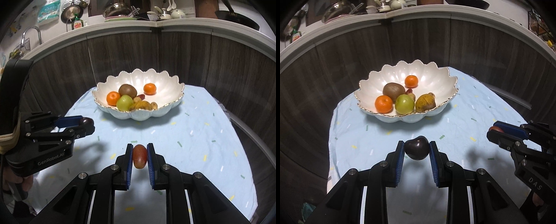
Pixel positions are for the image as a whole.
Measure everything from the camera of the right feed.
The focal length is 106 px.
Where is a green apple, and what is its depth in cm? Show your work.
Location: (404, 104)
Opposite edges: (394, 106), (414, 102)
Apparent span = sqrt((414 - 394)^2 + (106 - 102)^2) = 20 px
Actual span: about 4.7 cm
Distance = focal length * actual span / apparent span = 106 * 4.7 / 20 = 24.9 cm
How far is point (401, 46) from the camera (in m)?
0.529
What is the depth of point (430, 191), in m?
0.148
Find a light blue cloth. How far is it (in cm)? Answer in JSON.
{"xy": [376, 138], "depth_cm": 22.6}
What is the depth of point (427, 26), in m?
0.385
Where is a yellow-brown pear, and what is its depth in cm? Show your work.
Location: (425, 102)
Opposite edges: (415, 105), (435, 100)
Apparent span = sqrt((435 - 415)^2 + (105 - 100)^2) = 21 px
Actual span: about 4.6 cm
Distance = focal length * actual span / apparent span = 106 * 4.6 / 21 = 23.2 cm
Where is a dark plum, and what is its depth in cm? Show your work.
Location: (417, 150)
Opposite edges: (405, 153), (429, 144)
Apparent span = sqrt((429 - 405)^2 + (153 - 144)^2) = 26 px
Actual span: about 2.8 cm
Distance = focal length * actual span / apparent span = 106 * 2.8 / 26 = 11.4 cm
